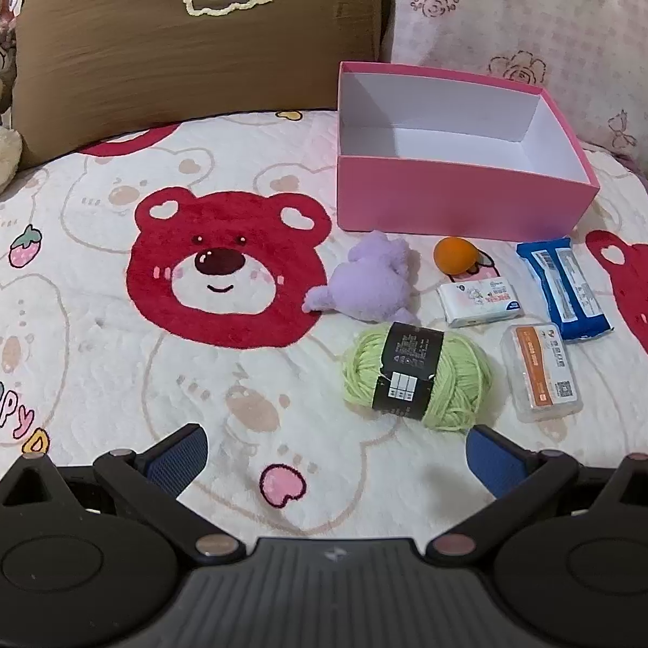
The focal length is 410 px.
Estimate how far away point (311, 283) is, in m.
0.41
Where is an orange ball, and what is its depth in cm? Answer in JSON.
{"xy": [456, 255], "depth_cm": 39.9}
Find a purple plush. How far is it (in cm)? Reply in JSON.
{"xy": [372, 282], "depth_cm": 37.1}
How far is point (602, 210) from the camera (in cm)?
46.7
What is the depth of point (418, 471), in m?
0.32
